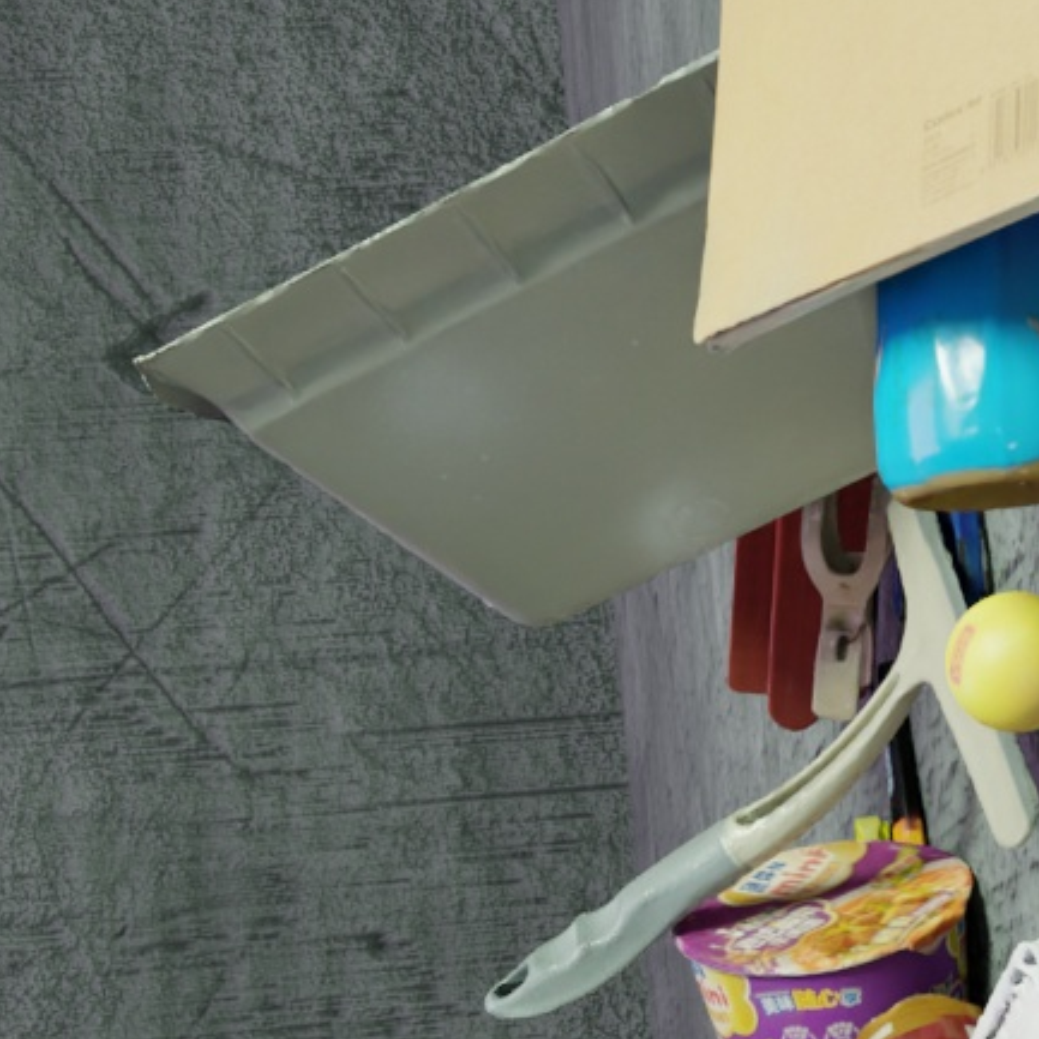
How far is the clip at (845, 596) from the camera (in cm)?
87.9
